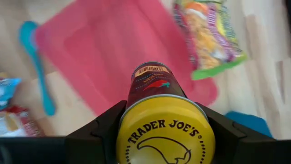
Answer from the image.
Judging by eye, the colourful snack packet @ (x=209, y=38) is 9.3 inches from the camera.
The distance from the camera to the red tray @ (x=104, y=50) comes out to 11.2 inches.
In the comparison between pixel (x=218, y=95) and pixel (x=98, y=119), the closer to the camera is pixel (x=98, y=119).
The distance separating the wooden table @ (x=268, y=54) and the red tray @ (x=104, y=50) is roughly 13.9 inches.
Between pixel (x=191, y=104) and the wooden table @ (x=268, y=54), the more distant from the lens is the wooden table @ (x=268, y=54).
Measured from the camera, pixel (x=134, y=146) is 2.6 inches away.
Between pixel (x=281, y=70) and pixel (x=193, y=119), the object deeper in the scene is pixel (x=281, y=70).
